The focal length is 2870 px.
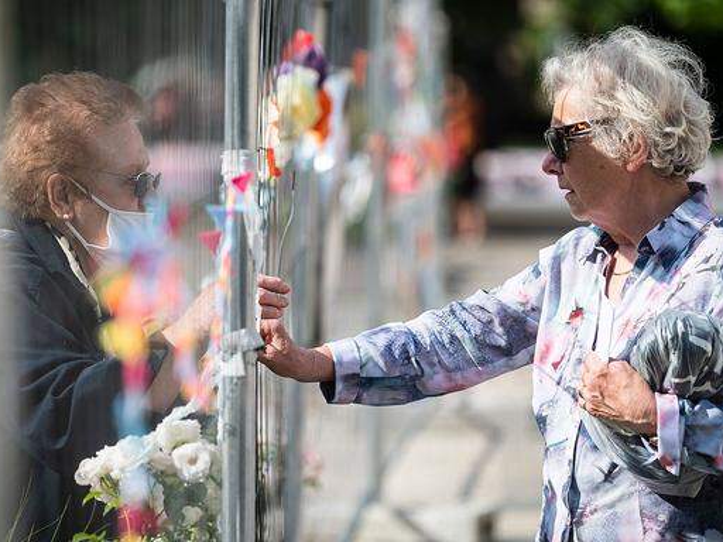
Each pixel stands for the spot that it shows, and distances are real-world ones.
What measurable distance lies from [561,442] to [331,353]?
1.54 feet

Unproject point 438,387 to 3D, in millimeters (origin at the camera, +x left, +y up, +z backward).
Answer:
(-139, -211, -5196)

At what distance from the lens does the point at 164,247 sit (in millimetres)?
4463

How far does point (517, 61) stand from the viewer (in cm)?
5070

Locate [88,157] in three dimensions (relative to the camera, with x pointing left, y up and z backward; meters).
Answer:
(0.38, 0.16, -4.04)

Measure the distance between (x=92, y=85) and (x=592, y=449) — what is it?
1192 millimetres

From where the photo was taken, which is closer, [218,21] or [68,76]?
[68,76]

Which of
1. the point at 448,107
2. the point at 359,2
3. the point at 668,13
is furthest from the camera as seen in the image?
the point at 668,13

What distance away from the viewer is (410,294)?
52.2ft

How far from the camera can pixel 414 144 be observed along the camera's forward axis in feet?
51.8

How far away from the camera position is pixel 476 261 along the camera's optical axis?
107 feet

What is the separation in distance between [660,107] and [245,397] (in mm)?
874

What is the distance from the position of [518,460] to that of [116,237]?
9.92 m

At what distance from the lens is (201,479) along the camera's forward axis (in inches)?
182

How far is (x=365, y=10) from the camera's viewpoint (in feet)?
36.0

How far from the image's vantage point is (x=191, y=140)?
184 inches

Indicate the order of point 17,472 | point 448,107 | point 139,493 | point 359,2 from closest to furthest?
point 17,472 → point 139,493 → point 359,2 → point 448,107

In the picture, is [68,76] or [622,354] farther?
[622,354]

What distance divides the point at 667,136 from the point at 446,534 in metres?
6.11

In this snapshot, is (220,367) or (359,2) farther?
(359,2)

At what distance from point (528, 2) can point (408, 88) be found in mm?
41647

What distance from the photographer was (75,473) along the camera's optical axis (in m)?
4.10

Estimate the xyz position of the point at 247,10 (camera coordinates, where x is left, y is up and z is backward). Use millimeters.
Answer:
(175, 400, -4413)
